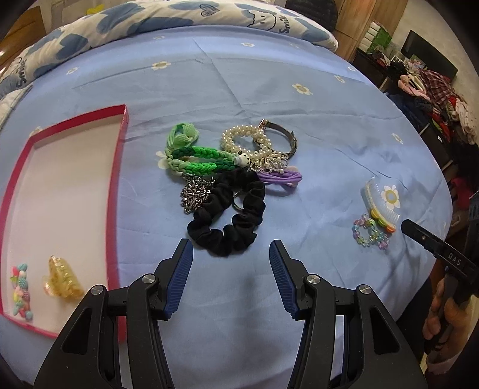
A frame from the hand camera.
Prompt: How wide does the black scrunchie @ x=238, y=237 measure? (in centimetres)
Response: It's about 4.9 centimetres across.

